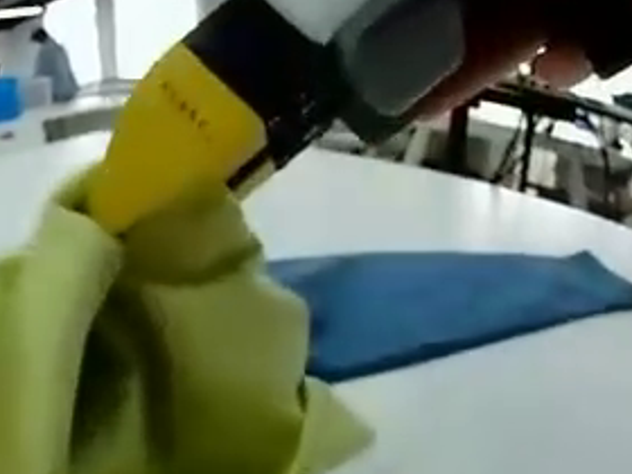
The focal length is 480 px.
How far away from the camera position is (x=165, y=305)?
0.103 metres

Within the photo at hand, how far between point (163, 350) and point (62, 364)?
2.5cm

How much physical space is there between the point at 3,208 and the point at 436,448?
1.606ft

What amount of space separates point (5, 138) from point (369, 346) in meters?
2.266

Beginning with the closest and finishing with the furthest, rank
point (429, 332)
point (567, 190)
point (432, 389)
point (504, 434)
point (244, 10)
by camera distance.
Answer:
point (244, 10) < point (504, 434) < point (432, 389) < point (429, 332) < point (567, 190)

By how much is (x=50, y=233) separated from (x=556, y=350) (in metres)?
0.242

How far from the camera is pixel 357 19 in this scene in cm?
8.9

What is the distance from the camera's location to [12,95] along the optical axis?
198.1cm

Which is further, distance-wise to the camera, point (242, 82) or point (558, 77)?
point (558, 77)

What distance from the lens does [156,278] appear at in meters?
0.103

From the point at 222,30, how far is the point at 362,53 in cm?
2.9

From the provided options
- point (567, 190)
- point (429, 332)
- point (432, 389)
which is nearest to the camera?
point (432, 389)

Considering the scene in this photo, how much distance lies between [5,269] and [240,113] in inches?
2.43

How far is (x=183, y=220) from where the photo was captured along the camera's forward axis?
0.102 meters

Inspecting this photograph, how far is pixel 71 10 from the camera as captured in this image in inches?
197.84

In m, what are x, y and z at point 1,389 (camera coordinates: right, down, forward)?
(-0.062, 0.029, 0.077)

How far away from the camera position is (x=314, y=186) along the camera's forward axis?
0.512 metres

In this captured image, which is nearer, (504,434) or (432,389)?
(504,434)

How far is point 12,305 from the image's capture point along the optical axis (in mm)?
86

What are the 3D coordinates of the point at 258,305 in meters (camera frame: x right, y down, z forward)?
(-0.014, 0.016, 0.113)

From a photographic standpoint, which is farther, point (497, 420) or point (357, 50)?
point (497, 420)

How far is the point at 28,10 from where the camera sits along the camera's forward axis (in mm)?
4967

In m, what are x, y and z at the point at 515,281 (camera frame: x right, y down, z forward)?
(0.132, 0.022, 0.296)
